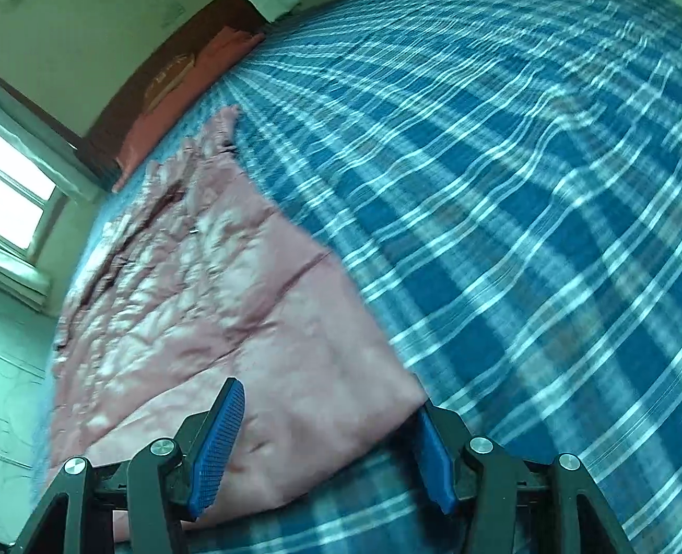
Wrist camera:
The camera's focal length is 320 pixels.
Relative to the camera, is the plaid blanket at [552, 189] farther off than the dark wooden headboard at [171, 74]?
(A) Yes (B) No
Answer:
B
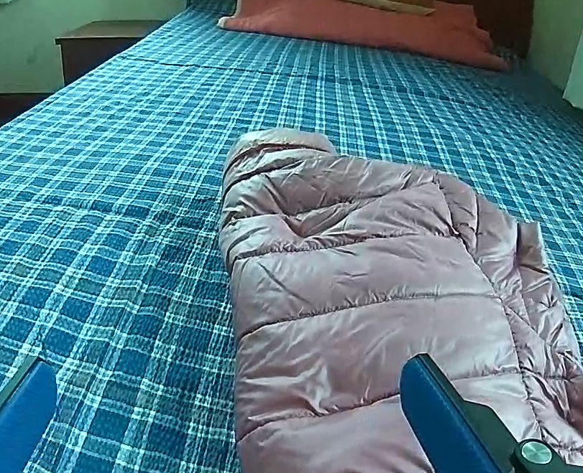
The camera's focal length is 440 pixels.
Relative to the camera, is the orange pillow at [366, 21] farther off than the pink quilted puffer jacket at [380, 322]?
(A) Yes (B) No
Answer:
A
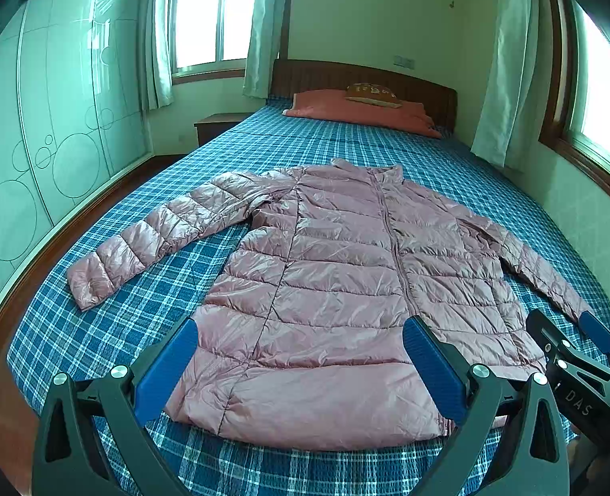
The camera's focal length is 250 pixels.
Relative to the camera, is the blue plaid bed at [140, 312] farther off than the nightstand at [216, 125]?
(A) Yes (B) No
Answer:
B
